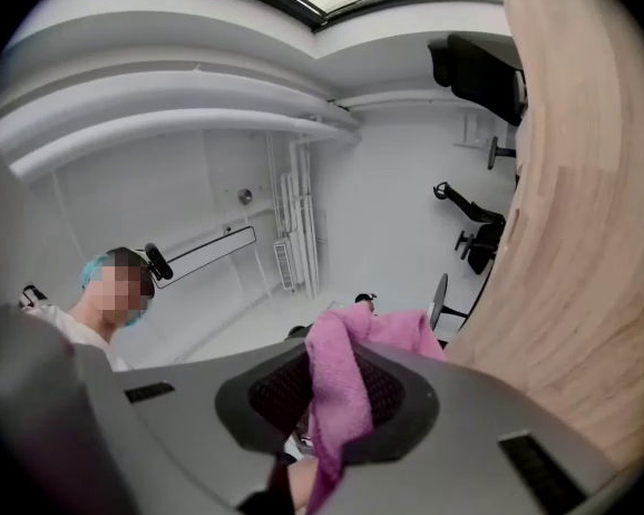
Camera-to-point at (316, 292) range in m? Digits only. 3.23
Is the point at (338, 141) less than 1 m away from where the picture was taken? No
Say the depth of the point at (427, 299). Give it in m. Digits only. 2.18
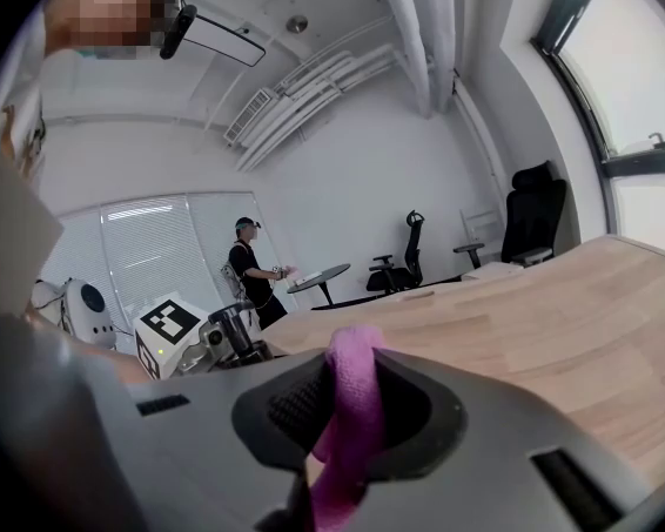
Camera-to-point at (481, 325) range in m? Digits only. 0.25
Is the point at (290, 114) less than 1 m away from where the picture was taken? No
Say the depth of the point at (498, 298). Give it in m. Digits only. 0.29
